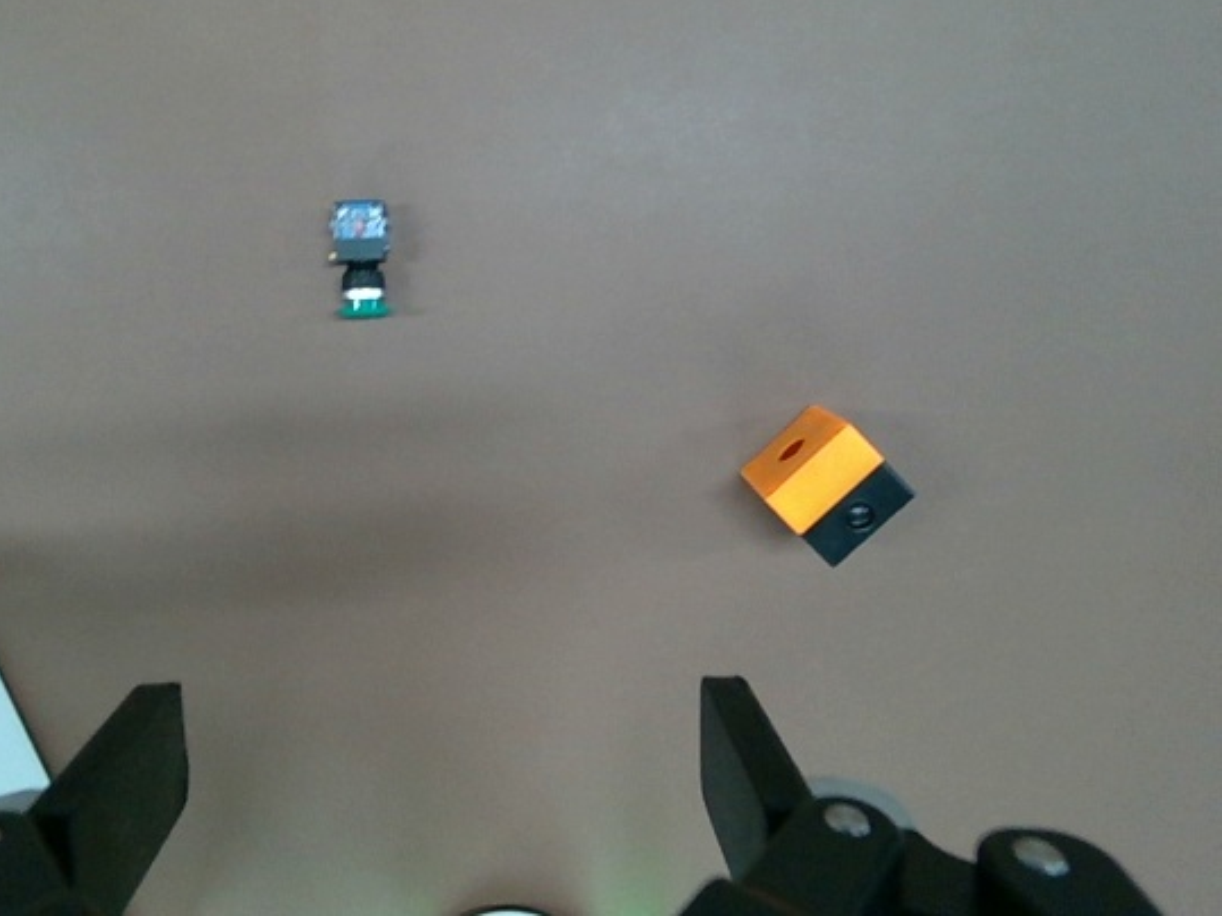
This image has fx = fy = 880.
The physical width of the orange block comes out to 2.8 inches.
